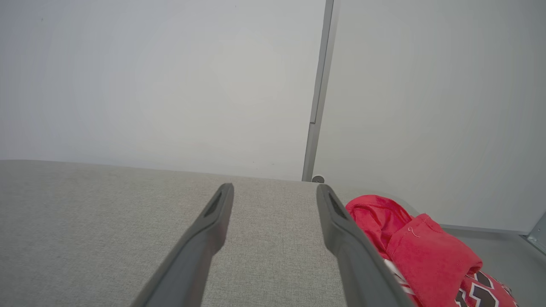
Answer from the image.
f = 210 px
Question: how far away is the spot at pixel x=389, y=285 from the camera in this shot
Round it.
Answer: I'd say 6 centimeters.

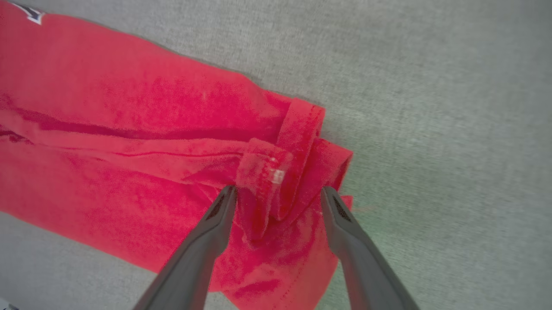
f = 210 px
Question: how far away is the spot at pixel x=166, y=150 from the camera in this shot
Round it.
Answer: I'd say 11 centimeters.

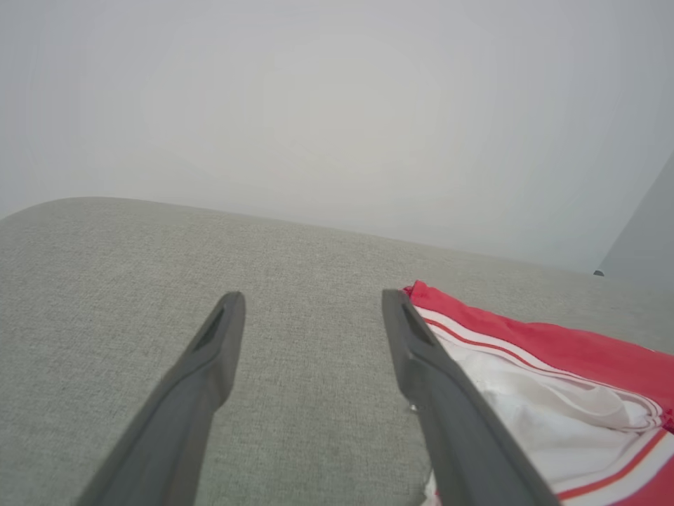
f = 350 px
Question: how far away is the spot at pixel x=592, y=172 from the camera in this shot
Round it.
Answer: I'd say 57 centimeters.

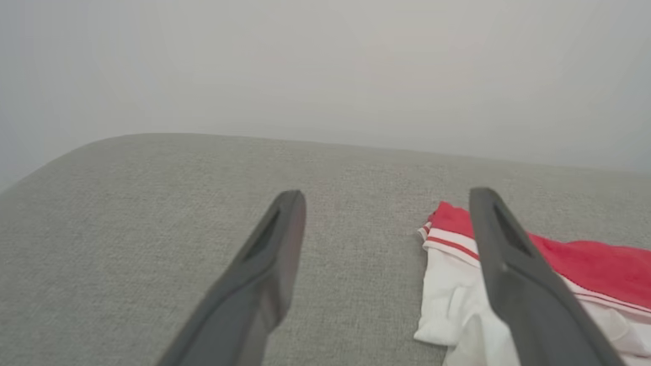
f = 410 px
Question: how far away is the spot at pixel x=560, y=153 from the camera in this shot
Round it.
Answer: I'd say 60 centimeters.

